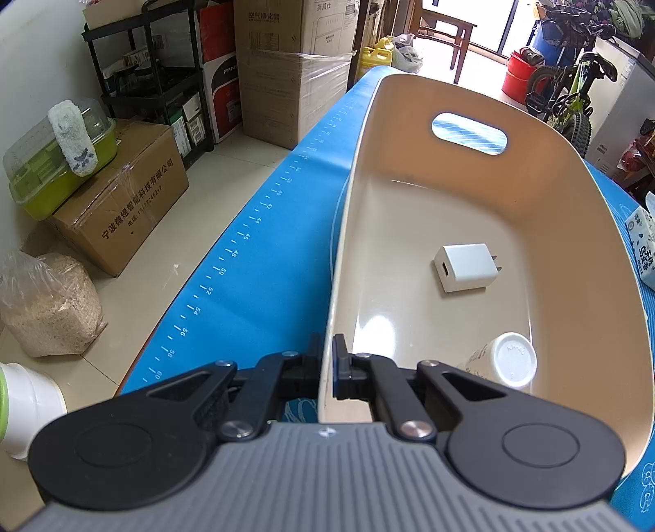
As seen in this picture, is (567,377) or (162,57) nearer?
(567,377)

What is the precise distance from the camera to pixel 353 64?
3.475 feet

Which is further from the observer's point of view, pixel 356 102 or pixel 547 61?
pixel 547 61

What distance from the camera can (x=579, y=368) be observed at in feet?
0.540

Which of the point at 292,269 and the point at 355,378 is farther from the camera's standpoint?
the point at 292,269

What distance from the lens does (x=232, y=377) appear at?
0.081 meters

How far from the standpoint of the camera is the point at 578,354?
0.562 ft

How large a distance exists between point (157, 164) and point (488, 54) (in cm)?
299.8

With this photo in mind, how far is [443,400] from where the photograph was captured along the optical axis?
0.071 meters

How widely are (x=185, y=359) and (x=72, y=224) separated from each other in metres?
0.597

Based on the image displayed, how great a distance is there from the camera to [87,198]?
0.547 meters

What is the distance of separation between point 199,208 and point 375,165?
2.325 feet

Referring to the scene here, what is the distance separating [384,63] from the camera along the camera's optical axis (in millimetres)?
1150

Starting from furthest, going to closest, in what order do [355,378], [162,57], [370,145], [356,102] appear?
1. [162,57]
2. [356,102]
3. [370,145]
4. [355,378]

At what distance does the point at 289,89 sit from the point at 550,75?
1270 millimetres

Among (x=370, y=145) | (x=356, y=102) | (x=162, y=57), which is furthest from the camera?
(x=162, y=57)

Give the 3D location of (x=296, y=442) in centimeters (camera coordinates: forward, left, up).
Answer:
(5.5, 0.7, -3.6)

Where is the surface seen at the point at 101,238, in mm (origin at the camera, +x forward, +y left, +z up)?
(596, 562, 74)

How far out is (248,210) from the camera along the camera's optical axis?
273mm

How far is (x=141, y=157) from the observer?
25.14 inches

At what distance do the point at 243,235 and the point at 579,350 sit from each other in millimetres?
299

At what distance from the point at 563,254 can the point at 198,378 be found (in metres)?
0.289

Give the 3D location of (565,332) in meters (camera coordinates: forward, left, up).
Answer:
(0.193, -0.197, -0.054)
